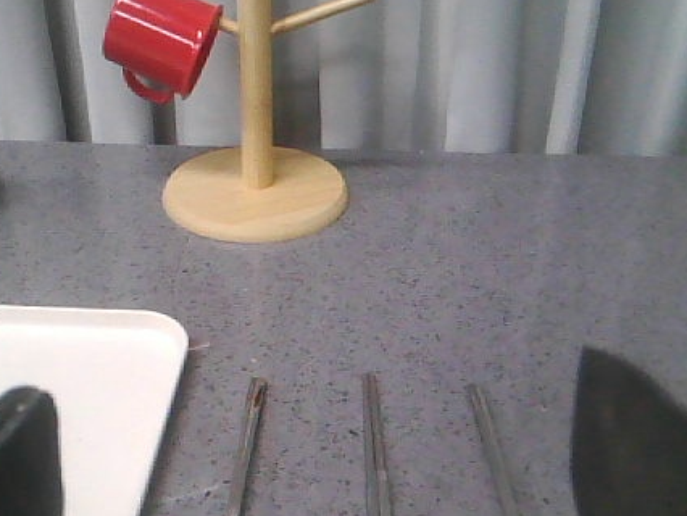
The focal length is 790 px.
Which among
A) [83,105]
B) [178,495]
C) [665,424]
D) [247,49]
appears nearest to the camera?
[665,424]

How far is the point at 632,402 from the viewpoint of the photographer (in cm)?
10.3

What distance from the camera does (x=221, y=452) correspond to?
41.2 cm

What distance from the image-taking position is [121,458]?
40.3cm

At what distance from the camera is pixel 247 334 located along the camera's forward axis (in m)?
0.49

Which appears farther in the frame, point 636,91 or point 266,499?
point 636,91

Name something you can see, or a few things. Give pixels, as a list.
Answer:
- tray (39, 378)

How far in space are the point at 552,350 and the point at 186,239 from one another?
0.884 ft

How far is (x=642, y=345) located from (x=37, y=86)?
1.810 ft

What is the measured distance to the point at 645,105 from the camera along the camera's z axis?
0.73 m

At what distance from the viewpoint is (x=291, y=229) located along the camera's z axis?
1.941 ft

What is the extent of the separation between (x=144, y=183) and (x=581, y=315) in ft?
1.19

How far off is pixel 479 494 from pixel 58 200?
16.06 inches

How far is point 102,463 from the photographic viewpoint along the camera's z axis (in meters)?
0.40

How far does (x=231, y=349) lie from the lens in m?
0.48

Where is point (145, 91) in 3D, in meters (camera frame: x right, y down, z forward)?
(-0.154, -0.130, 0.608)

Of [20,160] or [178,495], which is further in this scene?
[20,160]

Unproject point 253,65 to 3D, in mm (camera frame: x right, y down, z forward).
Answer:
(-68, -146, 593)
